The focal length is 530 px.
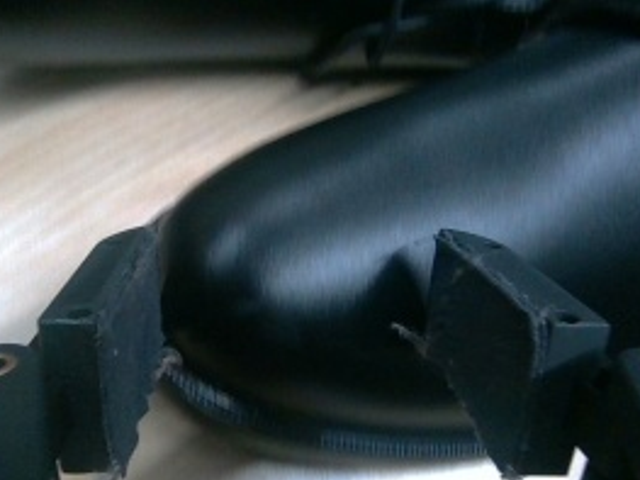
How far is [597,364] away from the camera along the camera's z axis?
0.249 ft

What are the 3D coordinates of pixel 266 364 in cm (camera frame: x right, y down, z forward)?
(-1.2, 2.6, 11.0)

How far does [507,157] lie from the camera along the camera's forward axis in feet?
0.404

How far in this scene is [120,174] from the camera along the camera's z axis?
0.515 ft

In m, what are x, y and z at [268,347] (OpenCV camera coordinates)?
(-0.010, 0.021, 0.102)

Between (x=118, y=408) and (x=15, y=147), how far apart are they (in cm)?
11.3

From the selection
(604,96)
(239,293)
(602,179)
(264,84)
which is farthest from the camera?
(264,84)

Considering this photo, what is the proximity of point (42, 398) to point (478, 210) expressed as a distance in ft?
0.294

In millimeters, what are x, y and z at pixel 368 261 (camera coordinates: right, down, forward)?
(9, 4, 103)

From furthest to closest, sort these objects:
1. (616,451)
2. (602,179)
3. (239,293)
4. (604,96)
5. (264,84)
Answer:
(264,84) > (604,96) > (602,179) > (239,293) > (616,451)

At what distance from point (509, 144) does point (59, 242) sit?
0.120 m

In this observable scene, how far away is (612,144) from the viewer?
5.25 inches

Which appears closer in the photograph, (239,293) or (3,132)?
(239,293)

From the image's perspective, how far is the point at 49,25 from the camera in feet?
0.419

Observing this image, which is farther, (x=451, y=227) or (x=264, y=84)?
(x=264, y=84)

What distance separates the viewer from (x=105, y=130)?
0.534ft

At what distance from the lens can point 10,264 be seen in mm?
133

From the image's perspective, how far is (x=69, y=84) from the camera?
0.166 m

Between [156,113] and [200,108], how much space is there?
15mm

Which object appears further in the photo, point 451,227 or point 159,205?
point 159,205

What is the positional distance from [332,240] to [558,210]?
5.2cm

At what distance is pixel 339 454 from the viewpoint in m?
0.127
